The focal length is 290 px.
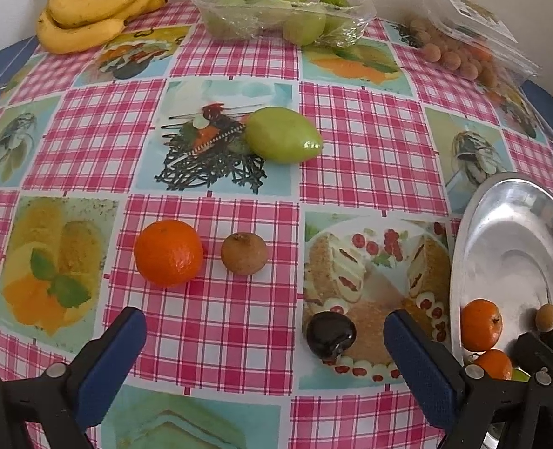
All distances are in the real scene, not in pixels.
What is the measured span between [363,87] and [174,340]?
0.874ft

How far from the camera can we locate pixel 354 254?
185 millimetres

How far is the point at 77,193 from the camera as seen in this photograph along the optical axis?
0.611ft

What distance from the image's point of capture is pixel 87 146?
205mm

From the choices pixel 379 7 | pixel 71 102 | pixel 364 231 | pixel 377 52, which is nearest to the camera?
pixel 364 231

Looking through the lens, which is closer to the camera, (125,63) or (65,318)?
(65,318)

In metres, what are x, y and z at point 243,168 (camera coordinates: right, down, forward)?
(-0.024, -0.041, 0.205)

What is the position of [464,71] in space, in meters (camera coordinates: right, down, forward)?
(0.252, -0.201, 0.279)

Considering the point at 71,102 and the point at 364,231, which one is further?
the point at 71,102

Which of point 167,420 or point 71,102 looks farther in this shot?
point 71,102

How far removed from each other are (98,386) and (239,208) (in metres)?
0.144

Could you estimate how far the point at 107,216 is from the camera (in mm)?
182

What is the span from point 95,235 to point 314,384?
178mm

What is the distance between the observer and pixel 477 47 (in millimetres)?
219

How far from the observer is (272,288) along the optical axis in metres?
0.173

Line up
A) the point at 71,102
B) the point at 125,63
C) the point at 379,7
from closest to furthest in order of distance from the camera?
the point at 71,102 → the point at 125,63 → the point at 379,7

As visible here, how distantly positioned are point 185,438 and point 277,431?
0.056 meters

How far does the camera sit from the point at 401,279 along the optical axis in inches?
7.11

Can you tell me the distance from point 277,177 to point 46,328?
20.5 cm

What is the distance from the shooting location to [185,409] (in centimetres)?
13.9

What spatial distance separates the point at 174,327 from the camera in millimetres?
159

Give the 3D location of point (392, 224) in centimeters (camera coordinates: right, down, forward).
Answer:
(8.4, 0.0, 19.5)
